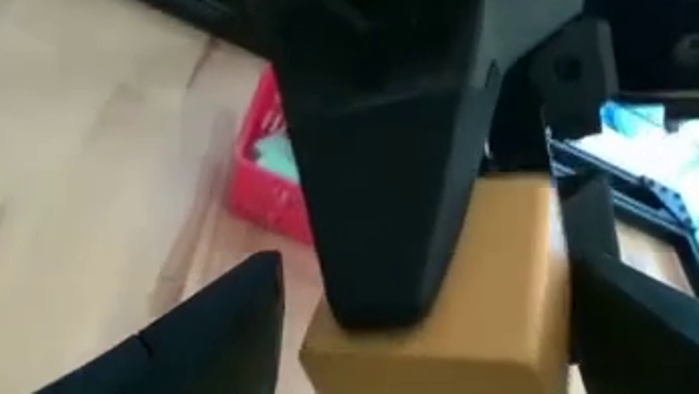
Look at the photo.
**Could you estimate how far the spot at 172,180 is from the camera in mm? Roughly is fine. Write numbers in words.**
four hundred thirty-six millimetres

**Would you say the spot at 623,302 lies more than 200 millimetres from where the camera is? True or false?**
false

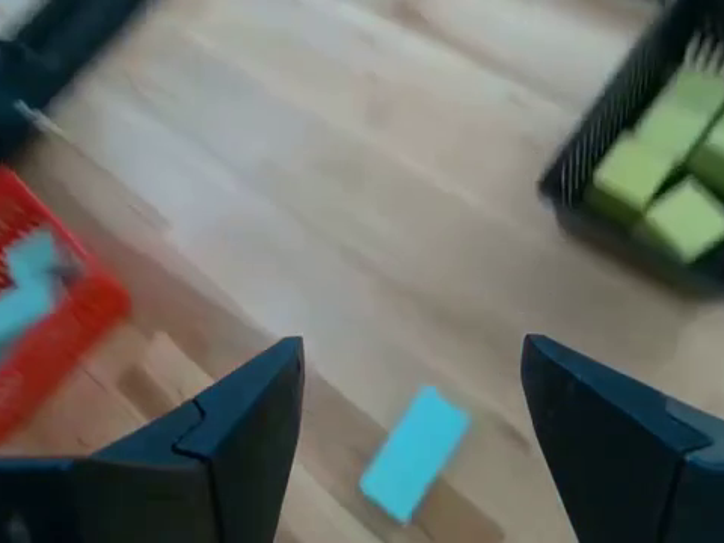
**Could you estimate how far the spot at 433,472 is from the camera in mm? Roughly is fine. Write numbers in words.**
two hundred forty-four millimetres

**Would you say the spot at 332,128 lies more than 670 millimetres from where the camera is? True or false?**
false

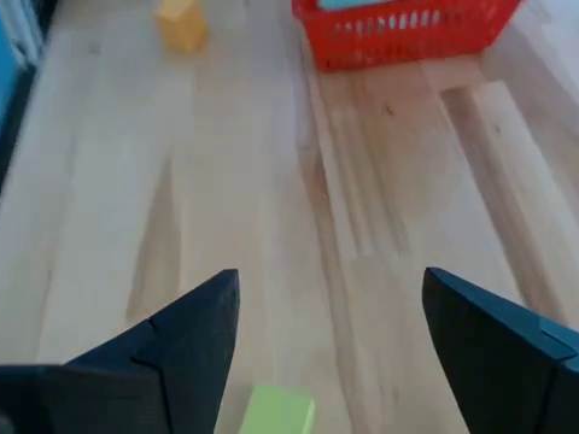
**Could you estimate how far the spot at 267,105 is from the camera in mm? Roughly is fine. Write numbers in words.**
two hundred eighty-eight millimetres

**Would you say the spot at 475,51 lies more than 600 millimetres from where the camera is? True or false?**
false

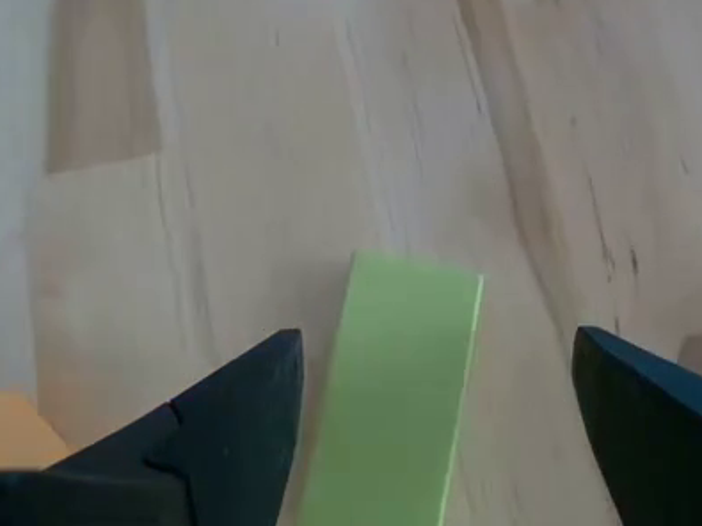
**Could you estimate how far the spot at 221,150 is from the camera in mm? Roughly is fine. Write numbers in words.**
one hundred fifty-three millimetres

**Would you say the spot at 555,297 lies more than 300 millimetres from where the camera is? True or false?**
false

